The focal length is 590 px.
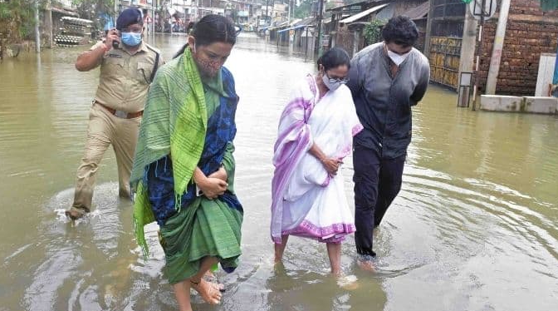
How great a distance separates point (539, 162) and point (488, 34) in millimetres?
9164

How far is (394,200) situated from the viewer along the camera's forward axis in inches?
220

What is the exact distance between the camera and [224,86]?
295 centimetres

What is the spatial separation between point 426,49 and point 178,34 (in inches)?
1992

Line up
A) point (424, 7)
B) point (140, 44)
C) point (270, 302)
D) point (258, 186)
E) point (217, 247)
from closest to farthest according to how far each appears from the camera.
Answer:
point (217, 247), point (270, 302), point (140, 44), point (258, 186), point (424, 7)

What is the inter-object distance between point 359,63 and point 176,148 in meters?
1.67

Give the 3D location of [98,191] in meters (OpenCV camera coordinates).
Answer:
(-1.64, 0.33, 5.53)

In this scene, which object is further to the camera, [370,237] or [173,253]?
[370,237]

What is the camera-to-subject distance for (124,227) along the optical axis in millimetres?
4592

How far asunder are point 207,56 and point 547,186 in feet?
15.6

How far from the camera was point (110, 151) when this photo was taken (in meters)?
7.14

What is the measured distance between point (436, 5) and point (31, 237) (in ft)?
56.6

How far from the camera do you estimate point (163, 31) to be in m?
66.9

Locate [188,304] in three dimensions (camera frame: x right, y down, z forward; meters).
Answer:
(-0.46, 0.75, 3.04)

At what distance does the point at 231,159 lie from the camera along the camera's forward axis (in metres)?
3.04

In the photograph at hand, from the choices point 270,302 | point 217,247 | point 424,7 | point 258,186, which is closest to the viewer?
point 217,247

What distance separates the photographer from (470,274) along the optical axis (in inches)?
155

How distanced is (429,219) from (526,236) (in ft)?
2.66

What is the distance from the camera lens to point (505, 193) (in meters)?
5.94

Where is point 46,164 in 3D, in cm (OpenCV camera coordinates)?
(-240, 9, 633)

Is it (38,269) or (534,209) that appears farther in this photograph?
(534,209)

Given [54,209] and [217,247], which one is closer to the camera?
[217,247]

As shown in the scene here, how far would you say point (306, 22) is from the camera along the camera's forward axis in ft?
167
